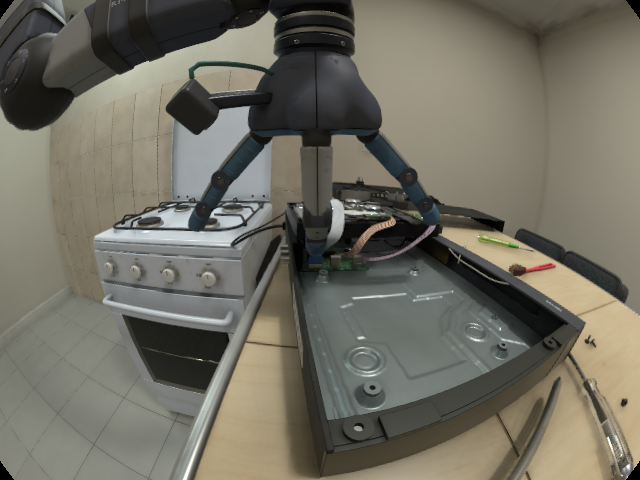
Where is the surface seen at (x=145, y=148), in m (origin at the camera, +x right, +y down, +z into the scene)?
(-0.949, -0.497, 0.959)

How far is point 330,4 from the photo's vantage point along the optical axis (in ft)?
0.31

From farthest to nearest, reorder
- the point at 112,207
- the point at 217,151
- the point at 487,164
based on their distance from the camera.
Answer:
1. the point at 487,164
2. the point at 112,207
3. the point at 217,151

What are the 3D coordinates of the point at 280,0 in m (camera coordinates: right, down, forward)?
(-0.026, -0.155, 0.093)

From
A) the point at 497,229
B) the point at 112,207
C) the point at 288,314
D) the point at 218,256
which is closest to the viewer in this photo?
the point at 288,314

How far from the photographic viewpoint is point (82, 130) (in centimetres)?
88.8

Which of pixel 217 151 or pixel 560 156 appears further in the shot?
pixel 560 156

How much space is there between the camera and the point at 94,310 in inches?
47.87

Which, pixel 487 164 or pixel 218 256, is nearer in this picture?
pixel 218 256

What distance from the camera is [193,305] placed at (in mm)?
521

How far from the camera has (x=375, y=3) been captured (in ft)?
3.07

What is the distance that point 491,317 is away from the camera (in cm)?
16.3

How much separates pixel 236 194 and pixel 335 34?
0.94m

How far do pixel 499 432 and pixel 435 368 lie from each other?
6.3 cm

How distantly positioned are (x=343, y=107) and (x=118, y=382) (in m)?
1.52

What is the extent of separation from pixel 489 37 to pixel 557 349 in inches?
82.63

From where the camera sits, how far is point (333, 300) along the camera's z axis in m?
0.20

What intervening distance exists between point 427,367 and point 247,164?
0.20 meters

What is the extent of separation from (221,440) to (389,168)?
213 mm

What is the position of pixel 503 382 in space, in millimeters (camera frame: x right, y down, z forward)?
(83, 65, 69)

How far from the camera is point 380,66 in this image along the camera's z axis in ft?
3.60

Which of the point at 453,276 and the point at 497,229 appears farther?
the point at 497,229

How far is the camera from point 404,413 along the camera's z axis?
63 millimetres
